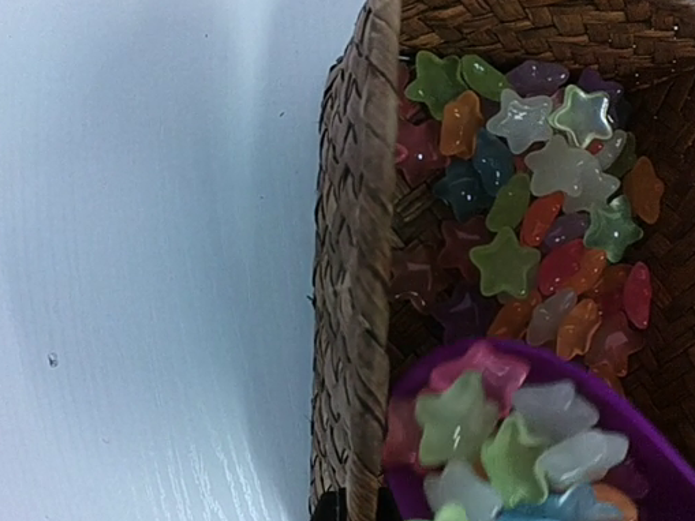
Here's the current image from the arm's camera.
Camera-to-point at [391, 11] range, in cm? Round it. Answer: 7
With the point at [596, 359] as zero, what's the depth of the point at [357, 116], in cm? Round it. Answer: -6
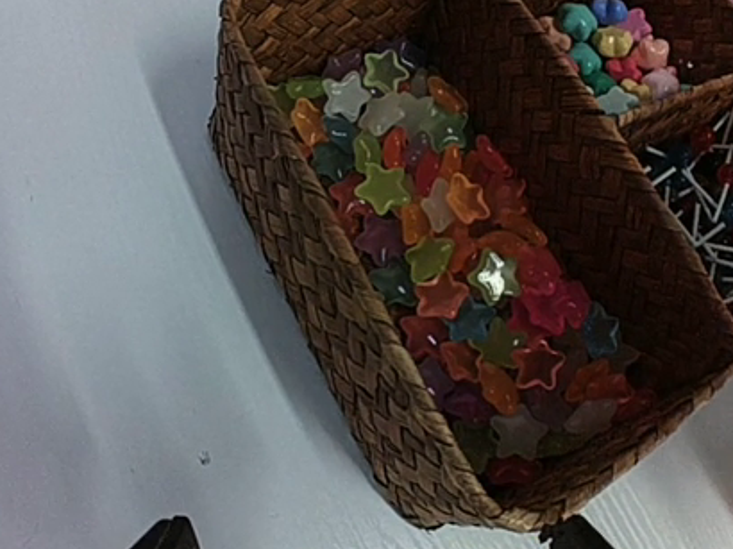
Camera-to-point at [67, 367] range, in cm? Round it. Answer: 20
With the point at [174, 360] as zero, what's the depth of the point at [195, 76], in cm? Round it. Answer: 4
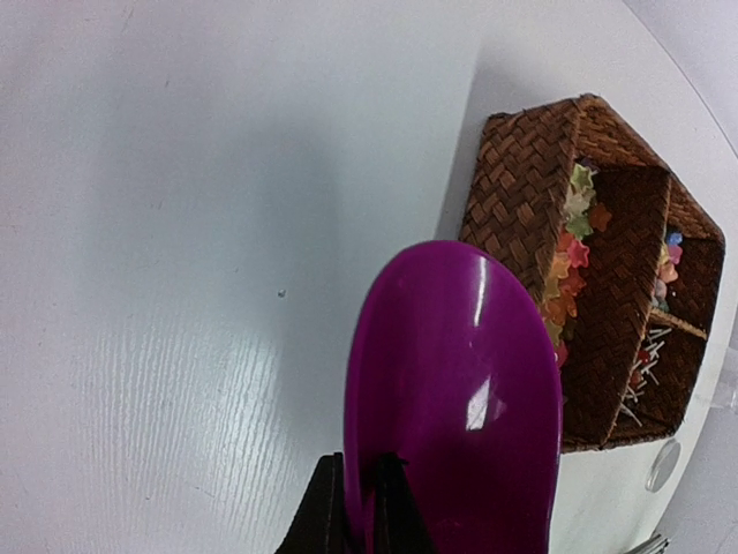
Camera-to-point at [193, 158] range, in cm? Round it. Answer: 18
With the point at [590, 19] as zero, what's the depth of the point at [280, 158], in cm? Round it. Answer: -7
